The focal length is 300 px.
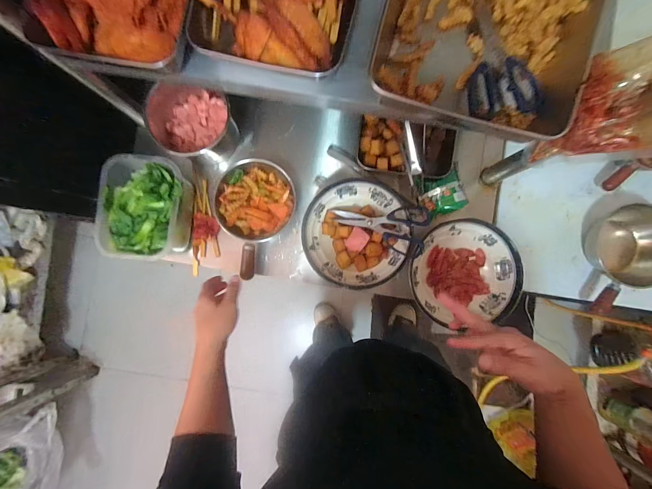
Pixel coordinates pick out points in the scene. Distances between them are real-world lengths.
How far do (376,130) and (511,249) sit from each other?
1.171 feet

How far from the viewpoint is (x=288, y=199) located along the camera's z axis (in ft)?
1.975

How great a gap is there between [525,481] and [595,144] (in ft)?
1.405

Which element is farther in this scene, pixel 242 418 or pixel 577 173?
pixel 242 418

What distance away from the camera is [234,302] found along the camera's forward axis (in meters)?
0.486

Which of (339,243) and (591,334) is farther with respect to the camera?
(591,334)

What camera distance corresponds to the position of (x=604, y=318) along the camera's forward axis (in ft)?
3.973

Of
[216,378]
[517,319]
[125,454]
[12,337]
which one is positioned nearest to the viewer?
[216,378]

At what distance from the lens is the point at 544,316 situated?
1355mm

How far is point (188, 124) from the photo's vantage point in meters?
0.612

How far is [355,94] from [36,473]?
168.7 cm

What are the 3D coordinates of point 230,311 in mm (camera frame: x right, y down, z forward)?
(-154, 108, 476)

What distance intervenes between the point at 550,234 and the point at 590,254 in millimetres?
91

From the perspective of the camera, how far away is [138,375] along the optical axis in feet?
5.203

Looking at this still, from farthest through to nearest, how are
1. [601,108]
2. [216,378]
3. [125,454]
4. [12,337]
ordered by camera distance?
[125,454], [12,337], [216,378], [601,108]

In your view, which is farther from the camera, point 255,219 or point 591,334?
point 591,334

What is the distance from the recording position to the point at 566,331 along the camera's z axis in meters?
1.303

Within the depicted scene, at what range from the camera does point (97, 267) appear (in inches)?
54.79

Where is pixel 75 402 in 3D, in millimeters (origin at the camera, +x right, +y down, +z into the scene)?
(-1121, 707, 1321)

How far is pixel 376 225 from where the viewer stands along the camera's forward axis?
56.6 centimetres

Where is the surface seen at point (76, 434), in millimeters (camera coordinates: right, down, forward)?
(-1142, 870, 1348)

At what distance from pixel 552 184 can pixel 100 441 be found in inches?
84.06

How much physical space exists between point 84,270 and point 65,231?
0.659 ft
